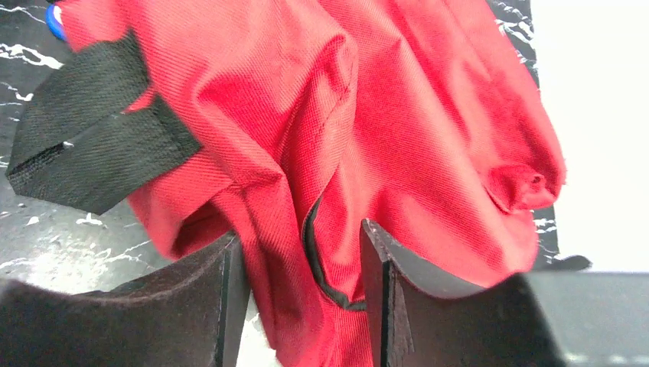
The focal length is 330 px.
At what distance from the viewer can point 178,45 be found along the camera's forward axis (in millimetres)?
127

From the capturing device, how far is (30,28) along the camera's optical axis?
0.272 meters

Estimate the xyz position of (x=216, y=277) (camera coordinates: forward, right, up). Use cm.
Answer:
(9.1, -3.0, -2.5)

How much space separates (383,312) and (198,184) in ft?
0.291

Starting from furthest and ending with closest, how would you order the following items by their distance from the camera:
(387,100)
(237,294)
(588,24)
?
(588,24), (387,100), (237,294)

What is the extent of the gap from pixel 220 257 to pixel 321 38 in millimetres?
110

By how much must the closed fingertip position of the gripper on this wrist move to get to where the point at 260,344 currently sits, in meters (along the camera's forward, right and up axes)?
(0.138, -0.048, -0.120)

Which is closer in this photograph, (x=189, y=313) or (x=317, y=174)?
(x=189, y=313)

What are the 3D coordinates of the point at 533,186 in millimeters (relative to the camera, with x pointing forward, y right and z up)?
(214, 136, 0)

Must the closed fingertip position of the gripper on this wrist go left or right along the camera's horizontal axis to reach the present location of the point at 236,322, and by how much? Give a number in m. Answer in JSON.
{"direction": "left", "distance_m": 0.022}

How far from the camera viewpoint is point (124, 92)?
0.134m

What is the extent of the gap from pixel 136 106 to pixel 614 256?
1.865 ft

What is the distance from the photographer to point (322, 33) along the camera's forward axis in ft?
0.505

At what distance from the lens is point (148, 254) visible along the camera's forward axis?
26.9cm

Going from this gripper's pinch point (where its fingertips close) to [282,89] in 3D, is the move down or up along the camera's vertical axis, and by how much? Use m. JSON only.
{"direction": "up", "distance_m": 0.061}

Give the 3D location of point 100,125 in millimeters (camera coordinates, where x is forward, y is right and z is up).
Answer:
(133, -91, 25)

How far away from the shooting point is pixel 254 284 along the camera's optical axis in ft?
0.433

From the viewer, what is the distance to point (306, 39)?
15.3 cm

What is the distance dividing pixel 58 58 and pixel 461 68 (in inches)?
12.59

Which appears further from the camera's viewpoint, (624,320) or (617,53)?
(617,53)

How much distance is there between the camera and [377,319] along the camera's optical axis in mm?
103

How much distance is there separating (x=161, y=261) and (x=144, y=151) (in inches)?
6.57

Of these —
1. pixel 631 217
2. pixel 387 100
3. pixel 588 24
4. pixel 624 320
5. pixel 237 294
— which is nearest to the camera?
pixel 624 320

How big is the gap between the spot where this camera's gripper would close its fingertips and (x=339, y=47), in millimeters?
85

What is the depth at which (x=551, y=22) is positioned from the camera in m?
0.576

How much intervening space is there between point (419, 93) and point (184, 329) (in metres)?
0.168

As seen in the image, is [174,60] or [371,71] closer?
[174,60]
